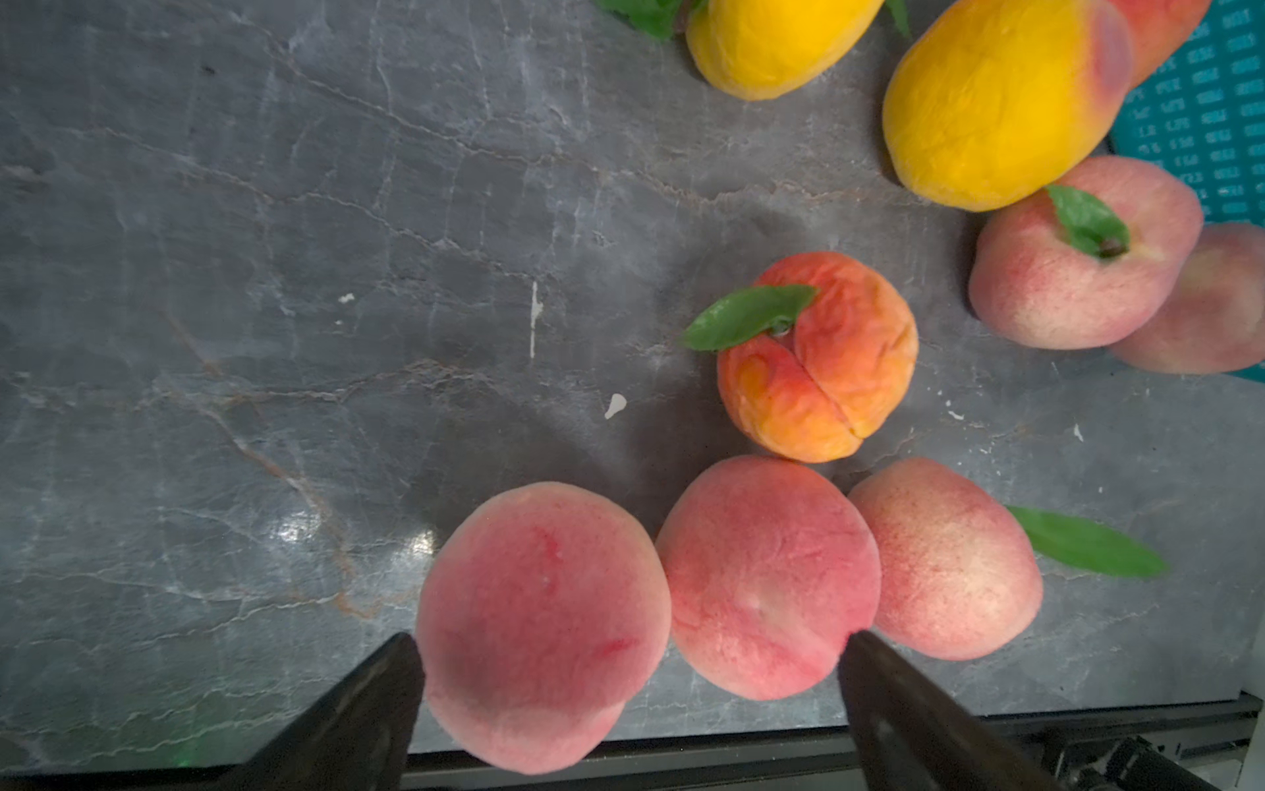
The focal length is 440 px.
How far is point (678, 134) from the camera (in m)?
0.17
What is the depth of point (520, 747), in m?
0.10
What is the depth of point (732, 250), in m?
0.19
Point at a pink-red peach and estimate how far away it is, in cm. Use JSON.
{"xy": [547, 605], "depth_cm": 10.5}
